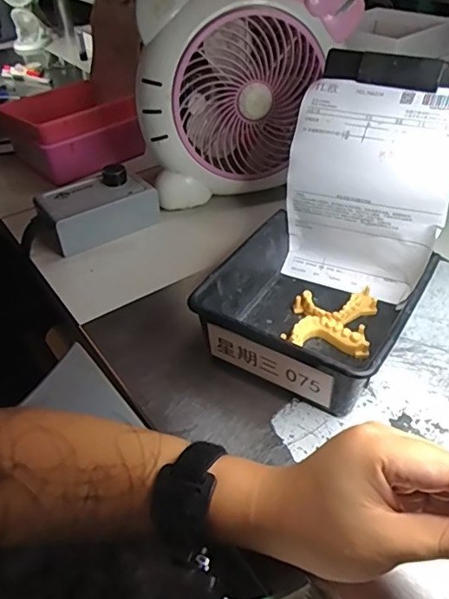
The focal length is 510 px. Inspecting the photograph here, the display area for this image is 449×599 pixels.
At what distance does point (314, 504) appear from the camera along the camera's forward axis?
0.867ft

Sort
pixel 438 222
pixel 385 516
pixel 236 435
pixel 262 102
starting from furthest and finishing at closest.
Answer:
pixel 262 102 → pixel 438 222 → pixel 236 435 → pixel 385 516

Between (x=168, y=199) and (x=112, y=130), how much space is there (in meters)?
0.174

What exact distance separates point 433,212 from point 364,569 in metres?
0.299

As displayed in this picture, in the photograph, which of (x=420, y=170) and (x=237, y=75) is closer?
(x=420, y=170)

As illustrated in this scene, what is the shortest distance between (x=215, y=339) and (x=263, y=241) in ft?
0.411

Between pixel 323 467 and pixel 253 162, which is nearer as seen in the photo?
pixel 323 467

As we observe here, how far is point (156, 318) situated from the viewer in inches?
20.03

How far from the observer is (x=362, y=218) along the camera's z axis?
0.483 m

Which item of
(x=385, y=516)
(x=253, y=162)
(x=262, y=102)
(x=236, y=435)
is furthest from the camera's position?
(x=253, y=162)

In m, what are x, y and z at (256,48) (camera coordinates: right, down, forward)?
(0.037, -0.297, 0.599)

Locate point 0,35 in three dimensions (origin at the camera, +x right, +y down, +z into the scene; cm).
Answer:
(-65.8, -77.5, 147.4)

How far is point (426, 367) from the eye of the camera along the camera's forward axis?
0.447 metres

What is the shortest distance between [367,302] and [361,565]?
11.12 inches

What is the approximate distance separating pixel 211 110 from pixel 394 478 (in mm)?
487

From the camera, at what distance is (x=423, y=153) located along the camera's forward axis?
43.4cm

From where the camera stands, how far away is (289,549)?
275mm

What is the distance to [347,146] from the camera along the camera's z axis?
46.3cm

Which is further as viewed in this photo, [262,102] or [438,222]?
[262,102]

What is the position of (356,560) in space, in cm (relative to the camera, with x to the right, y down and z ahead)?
(6.7, 13.2, 25.8)

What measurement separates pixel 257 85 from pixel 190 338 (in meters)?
0.307

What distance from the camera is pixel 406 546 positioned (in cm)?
25.0

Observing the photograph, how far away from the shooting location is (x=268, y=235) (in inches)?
20.05
